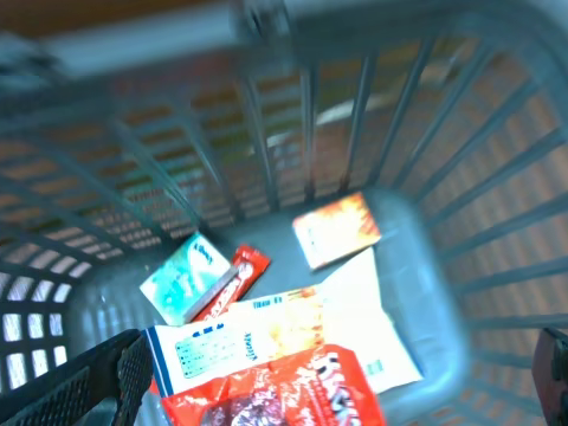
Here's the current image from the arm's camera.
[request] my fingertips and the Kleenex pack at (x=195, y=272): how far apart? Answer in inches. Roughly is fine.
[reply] 11 inches away.
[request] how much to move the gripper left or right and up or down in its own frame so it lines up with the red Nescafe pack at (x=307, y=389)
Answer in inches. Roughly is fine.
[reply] Move 1 inch to the left and 8 inches down.
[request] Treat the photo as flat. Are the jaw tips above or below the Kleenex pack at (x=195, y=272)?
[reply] In the photo, the jaw tips are below the Kleenex pack at (x=195, y=272).
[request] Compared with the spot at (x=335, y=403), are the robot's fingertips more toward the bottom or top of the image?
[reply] The robot's fingertips are closer to the top edge than the spot at (x=335, y=403).
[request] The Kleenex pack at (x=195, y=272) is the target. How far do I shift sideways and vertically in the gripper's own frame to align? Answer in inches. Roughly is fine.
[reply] The in-plane displacement from the gripper axis to the Kleenex pack at (x=195, y=272) amounts to 5 inches left and 5 inches down.
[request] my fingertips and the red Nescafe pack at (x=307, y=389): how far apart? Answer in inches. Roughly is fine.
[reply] 10 inches away.
